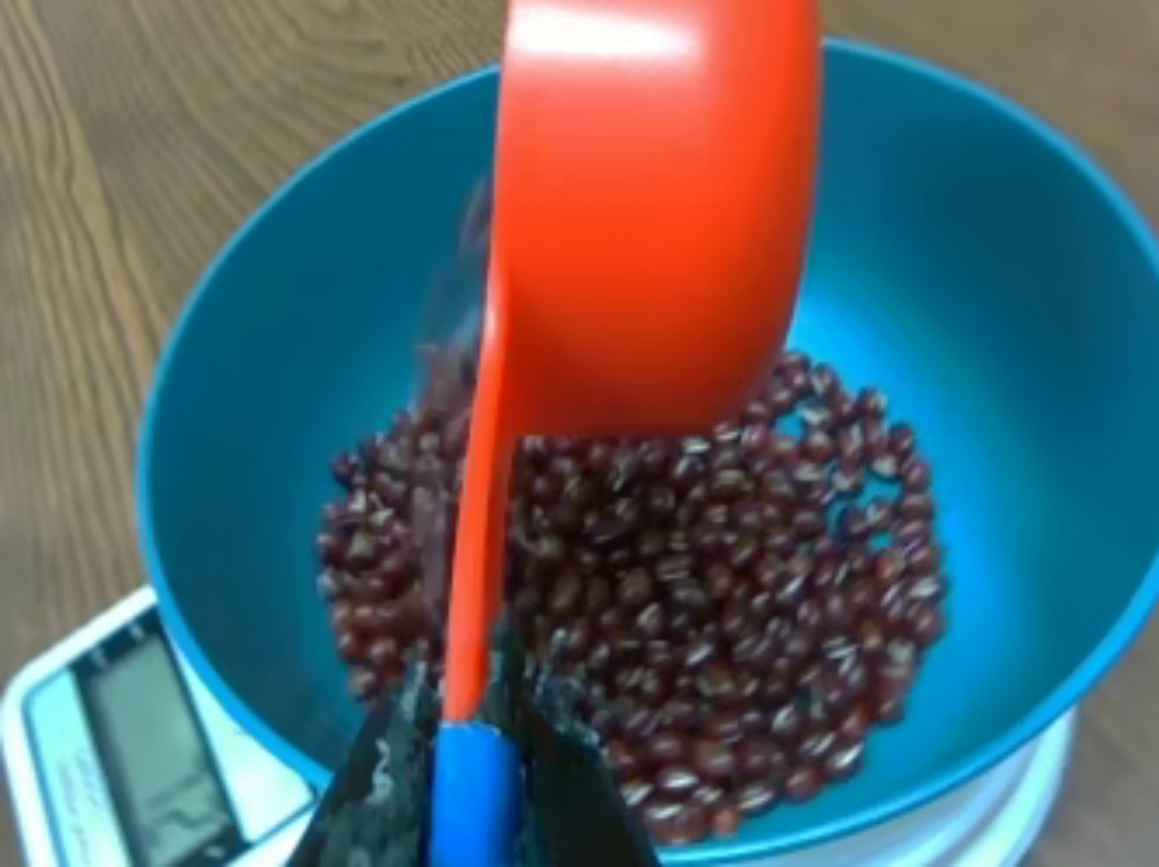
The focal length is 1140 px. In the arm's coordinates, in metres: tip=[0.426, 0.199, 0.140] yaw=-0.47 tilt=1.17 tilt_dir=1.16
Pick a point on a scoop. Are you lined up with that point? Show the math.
Scoop: pixel (659, 64)
Spot straight below the gripper: (503, 748)
Gap right in the picture ≈ 0.018 m
Gap up in the picture ≈ 0.045 m
Picture right, in the arm's axes = (cos(yaw), sin(yaw)) = (cos(-0.47), sin(-0.47)) = (0.892, -0.453)
Picture up, in the arm's axes = (-sin(yaw), cos(yaw)) = (0.453, 0.892)
Move = gap right * picture right + gap up * picture up = 0.018 * (0.892, -0.453) + 0.045 * (0.453, 0.892) = (0.036, 0.032) m
Target = tip + move = (0.426, 0.199) + (0.036, 0.032) = (0.462, 0.231) m
Distance to move = sqrt(0.036^2 + 0.032^2) = 0.048 m
Lined up (within 0.02 m)? 0.048 >= 0.02, so no
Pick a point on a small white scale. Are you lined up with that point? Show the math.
Small white scale: pixel (161, 809)
Spot straight below the gripper: (503, 748)
Gap right in the picture ≈ -0.093 m
Gap up in the picture ≈ 0.046 m (measured in the arm's xy plane; from this camera angle, the point appears below the landing spot)
Picture right, in the arm's axes = (cos(yaw), sin(yaw)) = (cos(-0.47), sin(-0.47)) = (0.892, -0.453)
Picture up, in the arm's axes = (-sin(yaw), cos(yaw)) = (0.453, 0.892)
Move = gap right * picture right + gap up * picture up = -0.093 * (0.892, -0.453) + 0.046 * (0.453, 0.892) = (-0.062, 0.083) m
Target = tip + move = (0.426, 0.199) + (-0.062, 0.083) = (0.364, 0.282) m
Distance to move = sqrt((-0.062)^2 + 0.083^2) = 0.104 m
Lined up (within 0.02 m)? 0.104 >= 0.02, so no
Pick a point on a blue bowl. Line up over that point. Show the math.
Blue bowl: pixel (990, 290)
Spot straight below the gripper: (503, 748)
Gap right in the picture ≈ 0.082 m
Gap up in the picture ≈ 0.115 m
Picture right, in the arm's axes = (cos(yaw), sin(yaw)) = (cos(-0.47), sin(-0.47)) = (0.892, -0.453)
Picture up, in the arm's axes = (-sin(yaw), cos(yaw)) = (0.453, 0.892)
Move = gap right * picture right + gap up * picture up = 0.082 * (0.892, -0.453) + 0.115 * (0.453, 0.892) = (0.125, 0.065) m
Target = tip + move = (0.426, 0.199) + (0.125, 0.065) = (0.551, 0.264) m
Distance to move = sqrt(0.125^2 + 0.065^2) = 0.141 m
Already lined up (within 0.02 m)? 0.141 >= 0.02, so no
